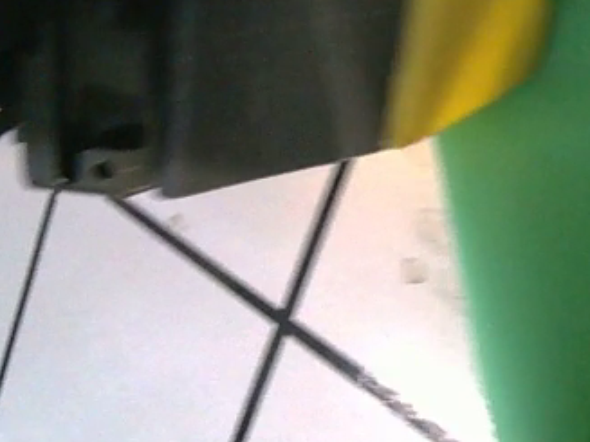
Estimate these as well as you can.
Query: Which is the far one, the spot at (186, 282) or the spot at (500, 372)?
Result: The spot at (186, 282).
Query: The spot at (257, 296) — depth (cm)?
Result: About 17.5 cm.
Query: Can you tell me which is farther away, the spot at (390, 417) or the spot at (98, 193)?
Result: The spot at (390, 417).
Query: Which one is less deep in the scene, the spot at (42, 42) or the spot at (73, 421)?
Result: The spot at (42, 42).
Query: How much distance lies between the spot at (42, 42) and the spot at (73, 421), point to point (cm)?
Result: About 14.8 cm.
